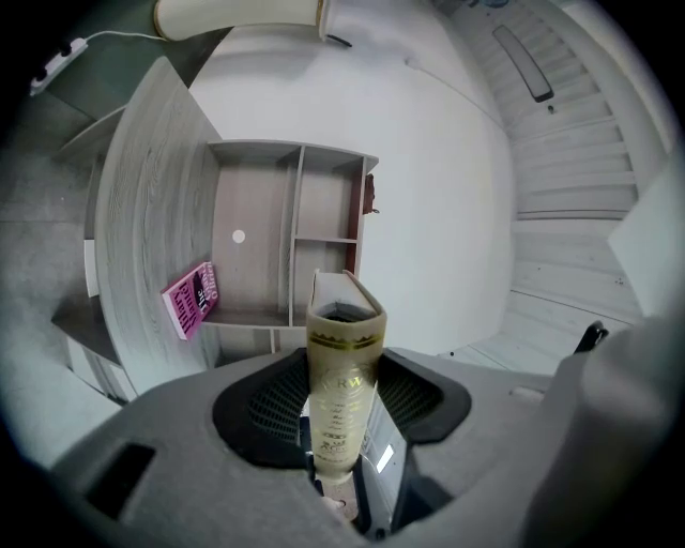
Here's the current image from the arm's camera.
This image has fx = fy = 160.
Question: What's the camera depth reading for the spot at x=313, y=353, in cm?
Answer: 9.2 cm

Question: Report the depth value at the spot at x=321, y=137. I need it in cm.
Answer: 56.4 cm

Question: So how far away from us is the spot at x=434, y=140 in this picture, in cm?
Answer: 68.7 cm

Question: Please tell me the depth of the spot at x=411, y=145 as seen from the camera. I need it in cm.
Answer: 66.2 cm

